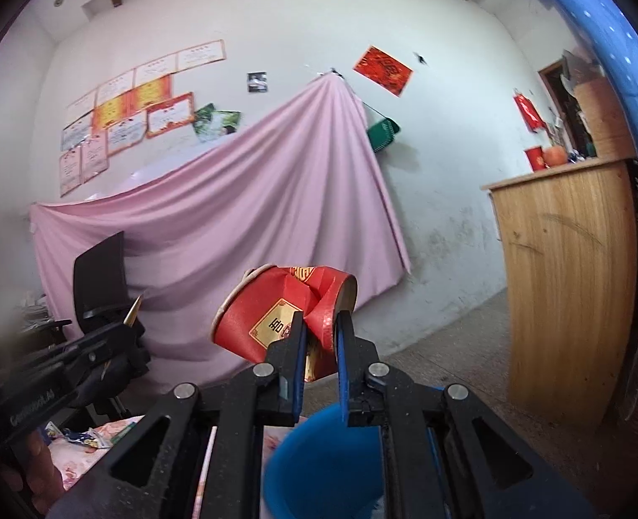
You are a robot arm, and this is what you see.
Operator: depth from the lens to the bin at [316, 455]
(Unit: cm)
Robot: It's roughly 28.8 cm from the lens.
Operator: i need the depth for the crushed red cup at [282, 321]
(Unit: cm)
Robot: I'd say 12.7 cm.
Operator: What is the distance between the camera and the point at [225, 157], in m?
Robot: Depth: 1.006 m.
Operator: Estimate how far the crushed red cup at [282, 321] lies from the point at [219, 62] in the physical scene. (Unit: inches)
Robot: approx 59.3 in
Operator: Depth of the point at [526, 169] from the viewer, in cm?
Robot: Roughly 148.4 cm from the viewpoint.
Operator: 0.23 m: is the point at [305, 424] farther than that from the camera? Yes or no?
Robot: Yes
